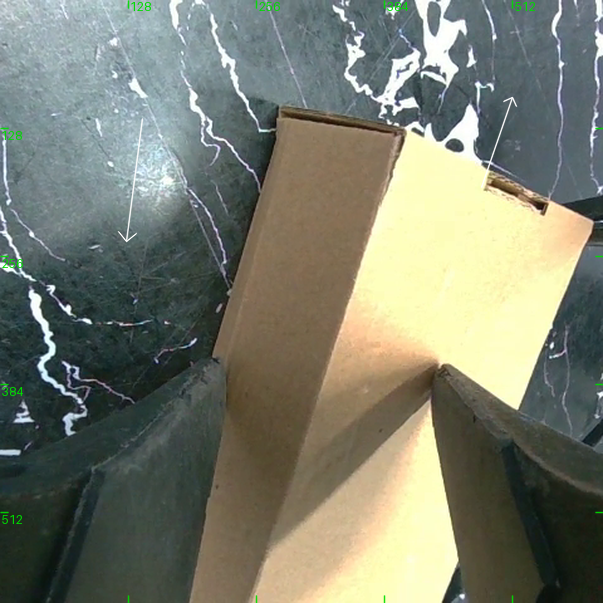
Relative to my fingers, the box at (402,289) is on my right.
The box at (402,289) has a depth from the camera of 13 cm.
